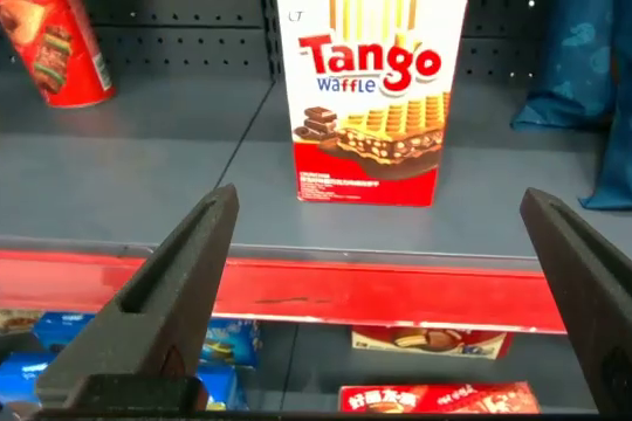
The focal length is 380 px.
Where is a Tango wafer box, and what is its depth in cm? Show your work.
Position in the image: (369, 48)
Edge pixels: (289, 102), (450, 102)
Size in pixels = 450 − 289 = 161 px
Actual size ≈ 9.5 cm
Distance from the camera = focal length × actual size ÷ size in pixels = 380 × 9.5 ÷ 161 = 22.4 cm
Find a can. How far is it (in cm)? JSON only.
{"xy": [46, 23], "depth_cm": 34.9}
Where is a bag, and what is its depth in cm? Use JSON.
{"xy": [571, 94], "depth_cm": 33.6}
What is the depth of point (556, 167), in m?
0.312
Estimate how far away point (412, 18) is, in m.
0.193
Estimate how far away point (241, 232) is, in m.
0.255
